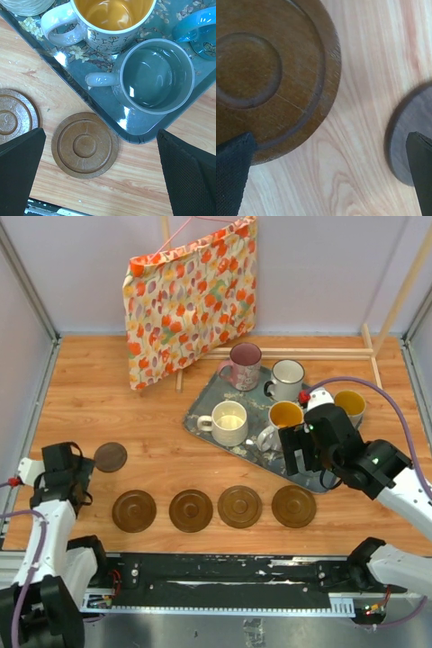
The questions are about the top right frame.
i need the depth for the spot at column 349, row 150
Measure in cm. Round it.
It's about 19 cm away.
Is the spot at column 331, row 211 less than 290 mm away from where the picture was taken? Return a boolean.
true
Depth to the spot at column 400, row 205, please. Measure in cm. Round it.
The spot at column 400, row 205 sits about 22 cm away.
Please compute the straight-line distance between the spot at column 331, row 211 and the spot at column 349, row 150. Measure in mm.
It comes to 49 mm.
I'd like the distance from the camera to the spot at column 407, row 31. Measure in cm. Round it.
Approximately 17 cm.
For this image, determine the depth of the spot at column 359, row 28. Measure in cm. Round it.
Depth: 16 cm.
